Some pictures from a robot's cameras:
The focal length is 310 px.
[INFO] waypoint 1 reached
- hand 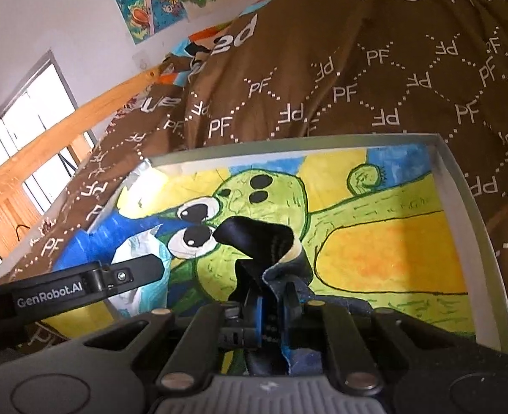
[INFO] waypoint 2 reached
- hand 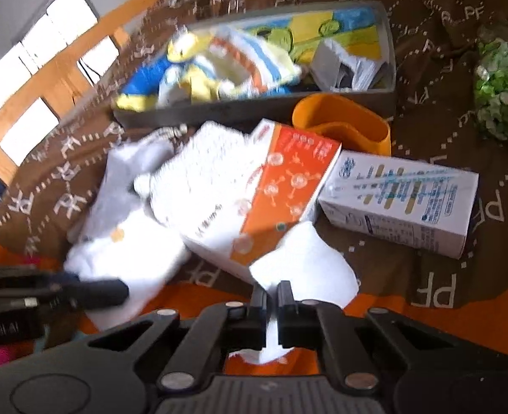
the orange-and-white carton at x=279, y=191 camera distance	227 millimetres
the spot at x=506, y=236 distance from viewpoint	156 millimetres
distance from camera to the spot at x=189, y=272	251 millimetres
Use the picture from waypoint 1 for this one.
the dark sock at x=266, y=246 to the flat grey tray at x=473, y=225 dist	162 millimetres
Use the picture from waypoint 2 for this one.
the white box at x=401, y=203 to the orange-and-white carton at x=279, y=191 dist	87 millimetres
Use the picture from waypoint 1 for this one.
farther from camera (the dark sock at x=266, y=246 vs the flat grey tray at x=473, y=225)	the flat grey tray
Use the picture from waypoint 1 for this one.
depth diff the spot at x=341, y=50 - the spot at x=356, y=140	58 millimetres
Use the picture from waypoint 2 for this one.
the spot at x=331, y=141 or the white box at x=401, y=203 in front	the white box at x=401, y=203
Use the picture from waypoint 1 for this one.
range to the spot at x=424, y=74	316 millimetres
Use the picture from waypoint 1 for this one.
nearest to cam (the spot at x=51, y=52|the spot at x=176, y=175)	the spot at x=176, y=175
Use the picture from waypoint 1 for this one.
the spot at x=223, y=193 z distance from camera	337 millimetres
